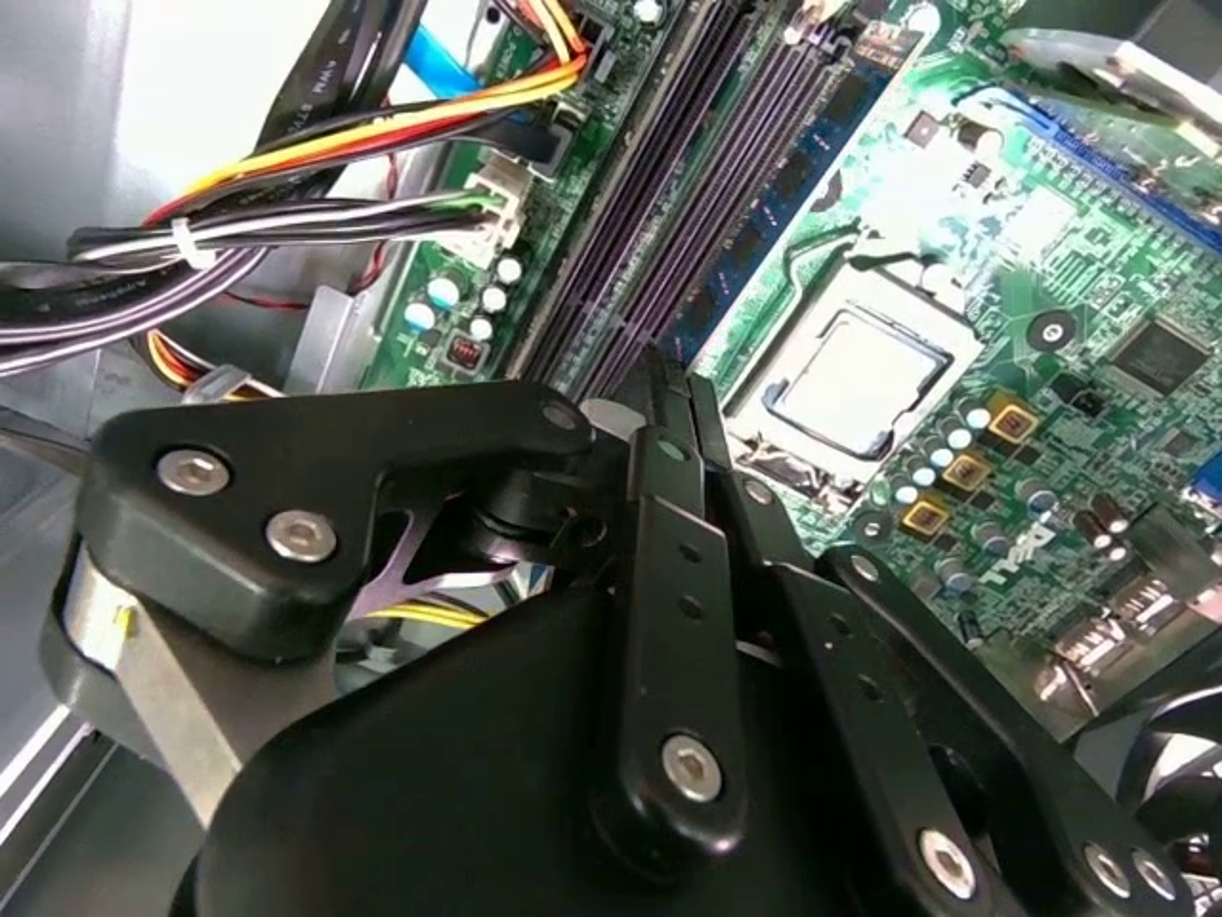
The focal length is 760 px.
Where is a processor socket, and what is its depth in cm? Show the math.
Location: (867, 354)
Endpoints: (787, 454), (919, 291)
Span in the image = √((919 - 787)² + (454 - 291)²) = 210 px
Actual span ≈ 5.6 cm
Distance from the camera = focal length · actual span / span in the image = 760 · 5.6 / 210 = 20.3 cm
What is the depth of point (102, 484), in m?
0.069
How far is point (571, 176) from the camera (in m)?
0.182
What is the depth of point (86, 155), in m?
0.202
